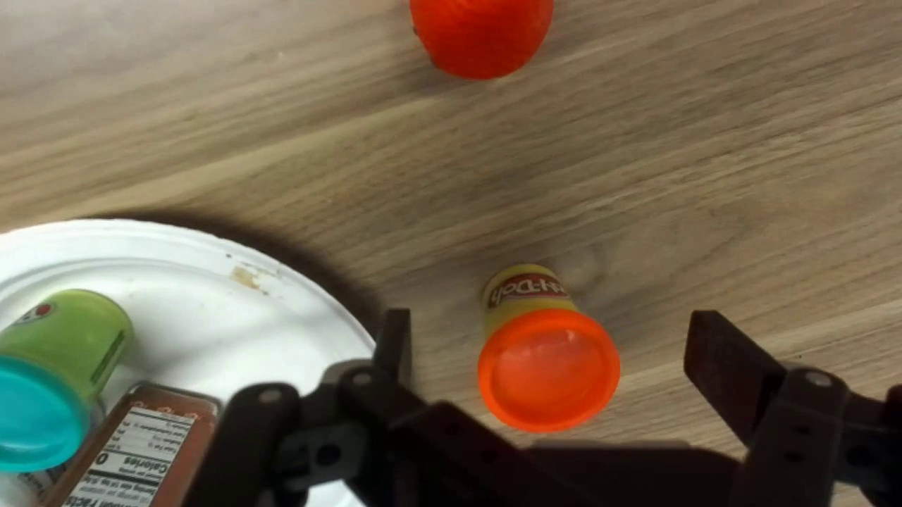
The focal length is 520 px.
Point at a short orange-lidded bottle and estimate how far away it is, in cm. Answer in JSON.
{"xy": [550, 360], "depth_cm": 18.6}
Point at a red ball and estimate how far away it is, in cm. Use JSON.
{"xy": [480, 34], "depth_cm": 14.8}
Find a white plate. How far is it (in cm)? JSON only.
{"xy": [239, 324], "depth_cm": 23.1}
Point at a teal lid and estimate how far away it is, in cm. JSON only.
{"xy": [45, 420], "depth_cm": 17.9}
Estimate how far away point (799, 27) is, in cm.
18.7
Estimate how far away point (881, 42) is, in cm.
19.1
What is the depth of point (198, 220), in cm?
20.8
